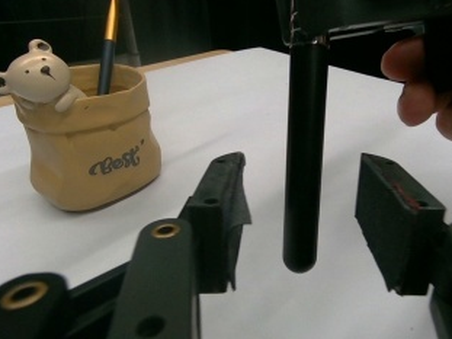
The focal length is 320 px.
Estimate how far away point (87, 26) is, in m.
1.528
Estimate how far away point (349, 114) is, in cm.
36.3
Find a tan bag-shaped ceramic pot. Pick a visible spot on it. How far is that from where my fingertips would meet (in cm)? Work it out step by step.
Where the fingertips would meet: pixel (297, 185), depth ≈ 11.4 cm
Tan bag-shaped ceramic pot: pixel (96, 153), depth ≈ 19.4 cm
Forward = object depth - fingertip depth = 19.4 - 11.4 = 8.0 cm
Right of the fingertips ≈ -11.7 cm
Down from the fingertips ≈ -1.4 cm
Distance = sqrt(forward^2 + right^2 + down^2) = sqrt(8.0^2 + (-11.7)^2 + (-1.4)^2) = 14.2 cm
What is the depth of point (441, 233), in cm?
7.3
